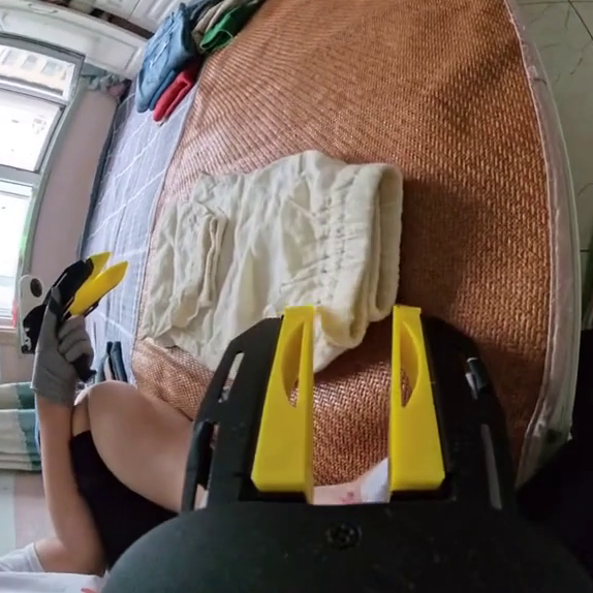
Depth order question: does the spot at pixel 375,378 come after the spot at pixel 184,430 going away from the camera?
No.

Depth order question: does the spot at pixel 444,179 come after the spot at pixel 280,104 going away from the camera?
No.

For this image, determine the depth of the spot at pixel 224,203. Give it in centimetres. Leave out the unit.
32

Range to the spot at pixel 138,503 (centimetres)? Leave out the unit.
28

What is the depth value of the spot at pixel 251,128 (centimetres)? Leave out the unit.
35

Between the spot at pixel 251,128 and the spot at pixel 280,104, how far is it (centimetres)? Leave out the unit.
5

